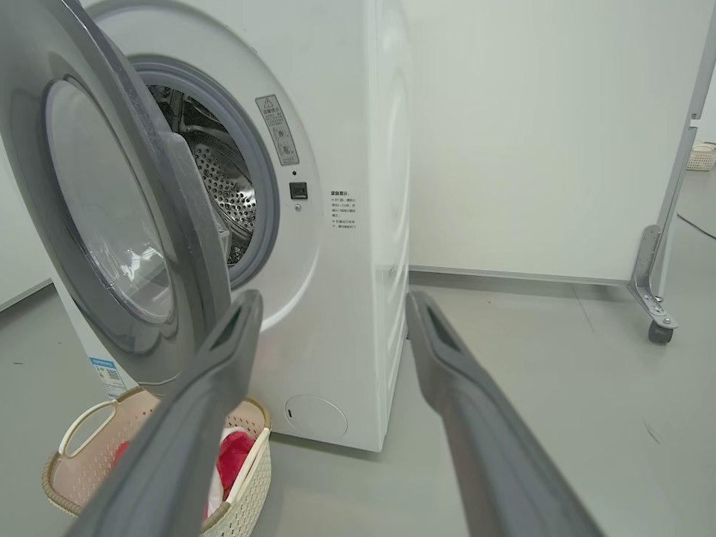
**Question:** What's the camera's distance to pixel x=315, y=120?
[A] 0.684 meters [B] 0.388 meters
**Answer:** B

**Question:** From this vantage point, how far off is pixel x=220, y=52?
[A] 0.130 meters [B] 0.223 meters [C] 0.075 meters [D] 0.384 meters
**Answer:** D

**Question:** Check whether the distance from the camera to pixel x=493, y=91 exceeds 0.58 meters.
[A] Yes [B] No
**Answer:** A

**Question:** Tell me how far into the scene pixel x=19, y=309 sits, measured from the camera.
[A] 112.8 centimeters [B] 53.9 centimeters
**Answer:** A

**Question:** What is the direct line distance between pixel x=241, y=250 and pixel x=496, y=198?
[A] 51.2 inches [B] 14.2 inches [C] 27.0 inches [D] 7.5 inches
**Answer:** C

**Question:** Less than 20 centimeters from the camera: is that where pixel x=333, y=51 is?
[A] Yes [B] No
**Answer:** B

